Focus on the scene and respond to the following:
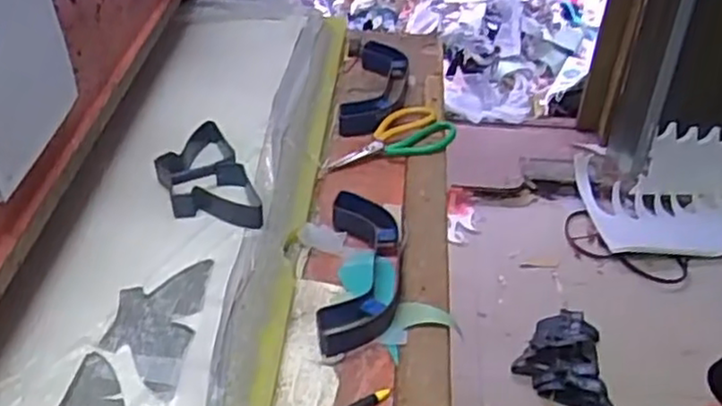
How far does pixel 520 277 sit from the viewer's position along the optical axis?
85.44 inches

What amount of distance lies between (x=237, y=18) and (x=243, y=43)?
0.149ft

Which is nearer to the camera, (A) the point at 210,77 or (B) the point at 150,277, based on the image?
(B) the point at 150,277

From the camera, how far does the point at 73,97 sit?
2.562ft

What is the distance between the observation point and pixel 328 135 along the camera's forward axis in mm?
1059

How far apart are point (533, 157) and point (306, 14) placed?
157.1 centimetres

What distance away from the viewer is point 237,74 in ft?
4.132

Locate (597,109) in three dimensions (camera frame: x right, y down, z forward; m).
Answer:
(0.918, -0.363, 2.782)

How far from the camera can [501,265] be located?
2.203 m

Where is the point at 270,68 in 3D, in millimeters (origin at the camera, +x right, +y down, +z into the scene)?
(-160, -239, 1274)

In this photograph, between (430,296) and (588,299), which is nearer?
(430,296)

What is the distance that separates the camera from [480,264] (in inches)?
86.73

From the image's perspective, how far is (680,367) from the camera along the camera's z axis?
1891mm

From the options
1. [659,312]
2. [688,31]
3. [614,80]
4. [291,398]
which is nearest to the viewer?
[291,398]

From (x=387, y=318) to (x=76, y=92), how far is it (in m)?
0.419

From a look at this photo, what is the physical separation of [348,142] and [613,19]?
193.1 cm

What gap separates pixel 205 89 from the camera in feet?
4.007

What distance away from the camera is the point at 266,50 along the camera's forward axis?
1.283 metres

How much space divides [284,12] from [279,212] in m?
0.533

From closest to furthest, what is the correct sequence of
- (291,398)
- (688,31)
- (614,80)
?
(291,398)
(688,31)
(614,80)

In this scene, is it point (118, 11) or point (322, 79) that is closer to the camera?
point (118, 11)

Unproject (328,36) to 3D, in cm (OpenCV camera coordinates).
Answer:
(-5.6, -28.6, 122.7)

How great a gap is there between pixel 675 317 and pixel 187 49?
5.077 ft
